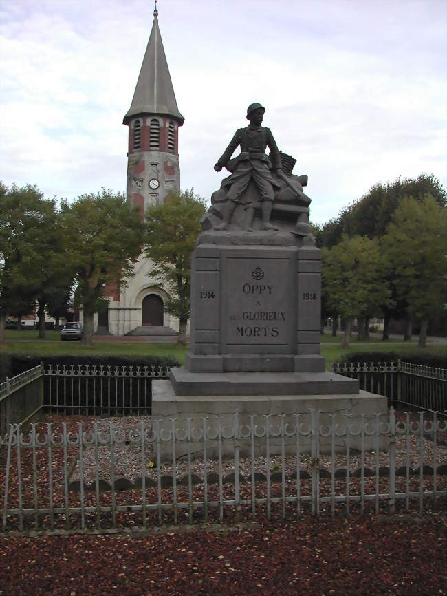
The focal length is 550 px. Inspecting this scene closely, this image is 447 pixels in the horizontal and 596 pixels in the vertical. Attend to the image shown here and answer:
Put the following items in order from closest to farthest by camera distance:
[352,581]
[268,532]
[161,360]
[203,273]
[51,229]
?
[352,581] < [268,532] < [203,273] < [161,360] < [51,229]

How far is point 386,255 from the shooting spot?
34.4m

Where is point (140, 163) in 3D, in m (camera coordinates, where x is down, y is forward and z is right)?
(-12.61, 51.91, -7.77)

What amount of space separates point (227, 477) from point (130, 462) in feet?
7.60

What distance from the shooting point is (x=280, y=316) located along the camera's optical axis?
30.8 feet

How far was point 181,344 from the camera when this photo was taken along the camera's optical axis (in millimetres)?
33906

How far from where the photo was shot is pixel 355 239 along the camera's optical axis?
3578 cm

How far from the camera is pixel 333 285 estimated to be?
117ft

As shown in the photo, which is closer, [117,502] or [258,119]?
[117,502]

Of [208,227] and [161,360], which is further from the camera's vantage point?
[161,360]

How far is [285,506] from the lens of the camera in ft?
18.3

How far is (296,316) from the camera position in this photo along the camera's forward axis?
9367 mm

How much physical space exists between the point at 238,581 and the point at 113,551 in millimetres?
1150

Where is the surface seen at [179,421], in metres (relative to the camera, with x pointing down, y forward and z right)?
(1.71, 7.68, -0.61)

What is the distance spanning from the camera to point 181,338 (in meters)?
34.4

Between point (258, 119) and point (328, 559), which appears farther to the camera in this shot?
point (258, 119)

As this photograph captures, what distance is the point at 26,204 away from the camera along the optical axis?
3081 cm

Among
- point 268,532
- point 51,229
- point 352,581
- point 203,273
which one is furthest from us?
point 51,229

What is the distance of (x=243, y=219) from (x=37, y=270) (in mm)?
24148

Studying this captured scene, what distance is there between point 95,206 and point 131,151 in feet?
70.6

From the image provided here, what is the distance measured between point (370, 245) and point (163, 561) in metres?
32.3

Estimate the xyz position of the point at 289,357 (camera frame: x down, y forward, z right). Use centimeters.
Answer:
(100, 928, 110)

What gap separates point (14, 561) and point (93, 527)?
2.67 ft
